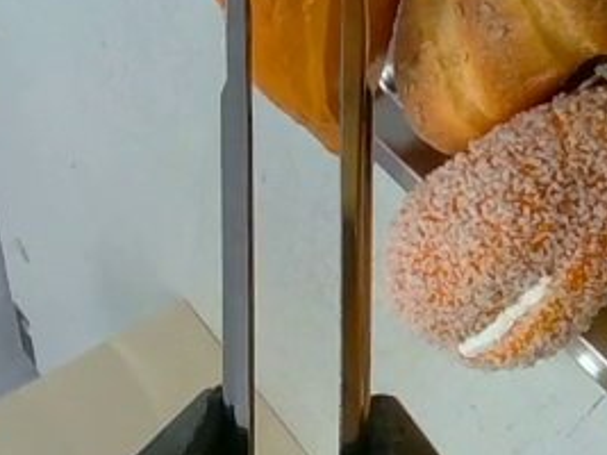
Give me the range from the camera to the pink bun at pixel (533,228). Estimated at 22.9 centimetres.
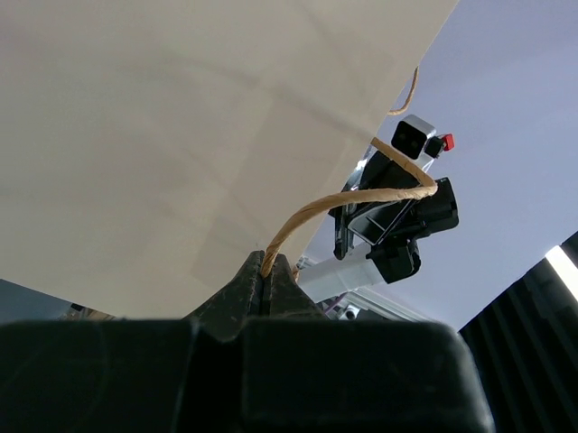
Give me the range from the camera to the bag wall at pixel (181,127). Estimated at 17.9 centimetres.
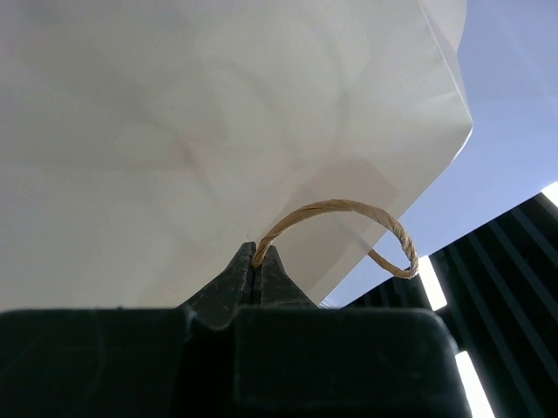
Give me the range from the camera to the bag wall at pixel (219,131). Estimated at 17.8 centimetres.
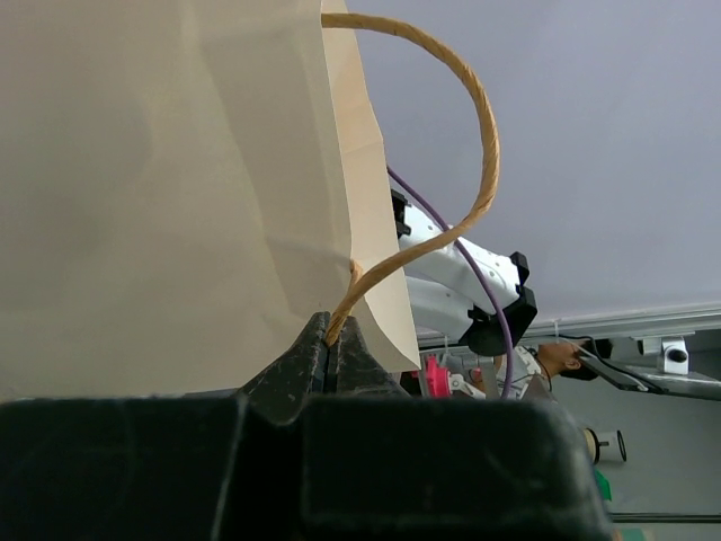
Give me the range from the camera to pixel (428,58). Estimated at 73.8 centimetres.
